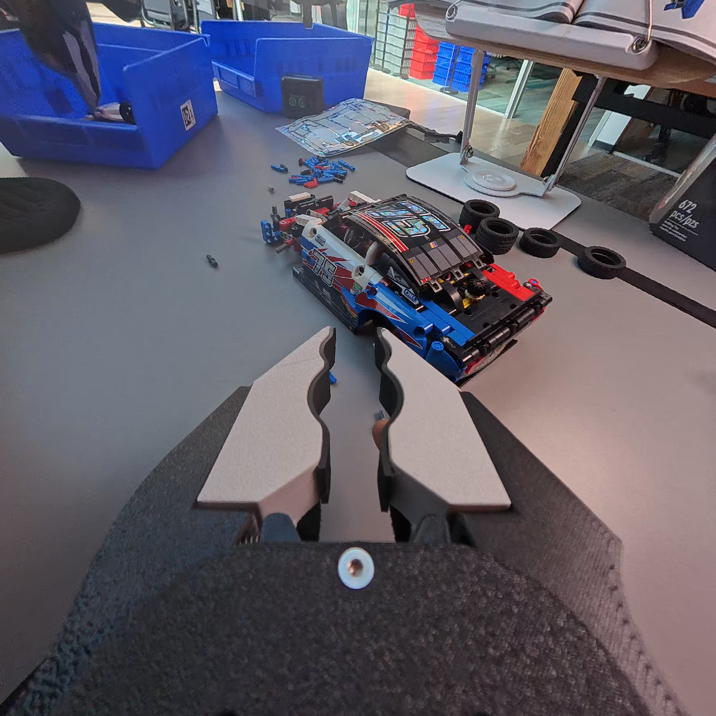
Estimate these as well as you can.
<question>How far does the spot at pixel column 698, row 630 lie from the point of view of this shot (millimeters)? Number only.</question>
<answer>144</answer>
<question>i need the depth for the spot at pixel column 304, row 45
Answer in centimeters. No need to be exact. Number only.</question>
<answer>55</answer>
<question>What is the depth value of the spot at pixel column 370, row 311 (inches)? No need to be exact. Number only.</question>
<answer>9</answer>
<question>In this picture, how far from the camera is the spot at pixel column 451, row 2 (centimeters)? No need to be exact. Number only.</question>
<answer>33</answer>
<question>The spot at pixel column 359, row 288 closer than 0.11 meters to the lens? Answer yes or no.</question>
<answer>no</answer>
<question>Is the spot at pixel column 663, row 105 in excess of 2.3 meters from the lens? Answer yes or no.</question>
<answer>no</answer>
